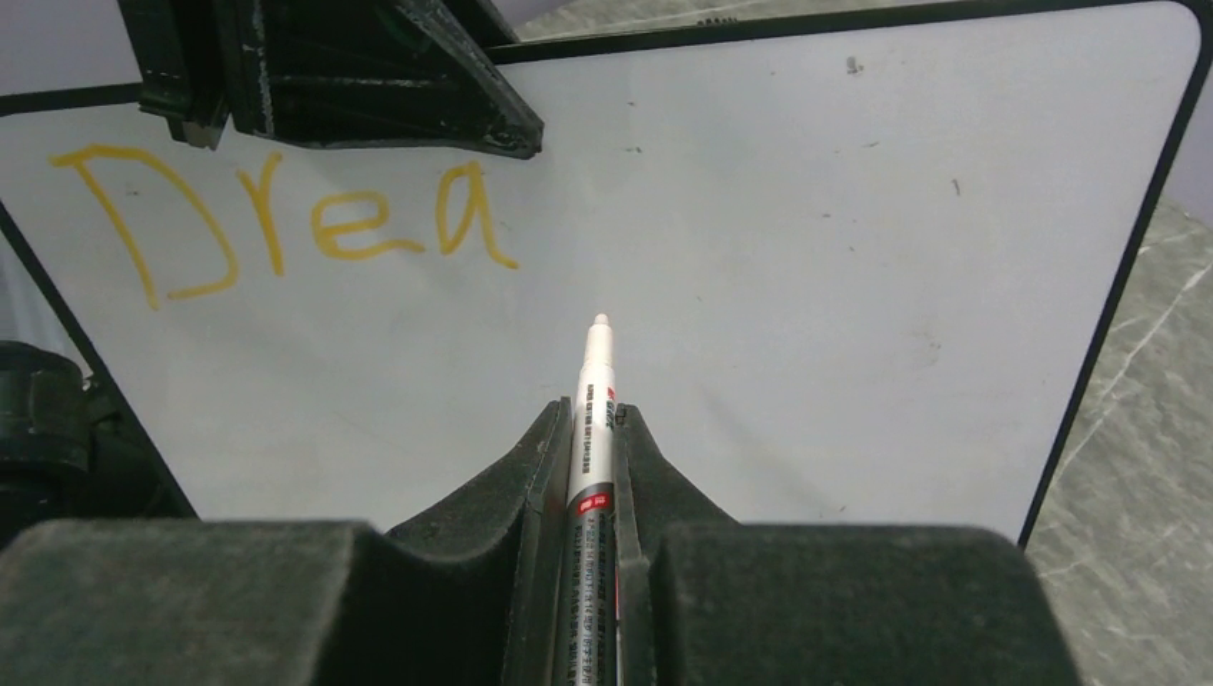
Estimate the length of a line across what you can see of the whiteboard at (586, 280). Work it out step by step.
Real size ≈ 40.2 cm
Opposite edges: (60, 294), (1120, 267)
Size in the image = √((1120 - 60)² + (294 - 267)²) = 1060 px
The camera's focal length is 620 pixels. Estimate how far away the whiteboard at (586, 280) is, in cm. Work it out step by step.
Depth = focal length × real size / size in the image = 620 × 40.2 / 1060 = 23.5 cm
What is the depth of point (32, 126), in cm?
19.5
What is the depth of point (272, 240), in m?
0.217
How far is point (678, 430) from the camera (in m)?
0.272
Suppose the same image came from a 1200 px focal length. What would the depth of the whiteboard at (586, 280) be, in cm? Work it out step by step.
Depth = focal length × real size / size in the image = 1200 × 40.2 / 1060 = 45.5 cm
